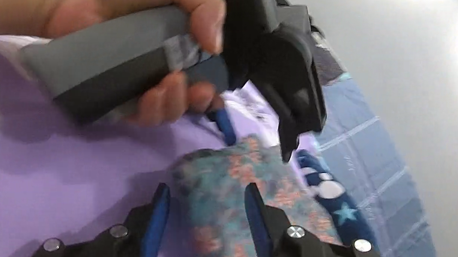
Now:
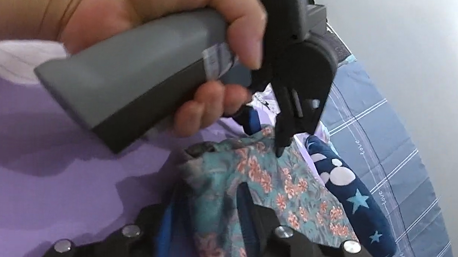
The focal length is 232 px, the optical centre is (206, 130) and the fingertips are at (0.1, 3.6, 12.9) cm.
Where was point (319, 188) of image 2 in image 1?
[308, 199]
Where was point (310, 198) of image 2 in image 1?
[301, 207]
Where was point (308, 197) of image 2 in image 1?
[300, 206]
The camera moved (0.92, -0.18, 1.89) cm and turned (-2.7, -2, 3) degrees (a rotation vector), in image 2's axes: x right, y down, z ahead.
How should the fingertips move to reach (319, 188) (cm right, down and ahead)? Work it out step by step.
In image 1: (308, 199)
Lens distortion: too large to triangulate
Estimated depth ≈ 26.1 cm
Right of the camera ≈ 14.2 cm
Down from the camera ≈ 7.5 cm
Offset = (right, down, depth) − fingertips = (14.2, 7.5, 26.1) − (0.1, 3.6, 12.9) = (14.1, 3.9, 13.2) cm
Is that point where the fingertips would close? no
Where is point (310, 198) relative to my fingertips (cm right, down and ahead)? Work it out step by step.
In image 1: (301, 207)
Lens distortion: too large to triangulate
Estimated depth ≈ 23.0 cm
Right of the camera ≈ 11.5 cm
Down from the camera ≈ 7.7 cm
Offset = (right, down, depth) − fingertips = (11.5, 7.7, 23.0) − (0.1, 3.6, 12.9) = (11.4, 4.1, 10.1) cm
Is that point where the fingertips would close? no
